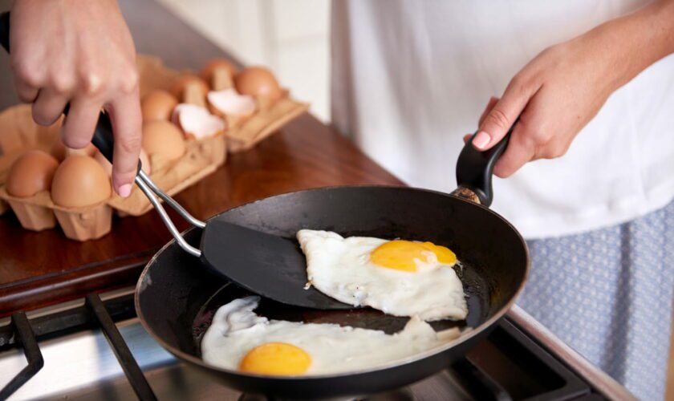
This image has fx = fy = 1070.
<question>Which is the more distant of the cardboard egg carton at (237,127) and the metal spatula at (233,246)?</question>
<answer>The cardboard egg carton</answer>
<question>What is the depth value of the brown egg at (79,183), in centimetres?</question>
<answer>Approximately 80.5 centimeters</answer>
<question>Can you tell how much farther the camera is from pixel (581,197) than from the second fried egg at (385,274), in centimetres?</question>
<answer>Approximately 27.3 centimeters</answer>
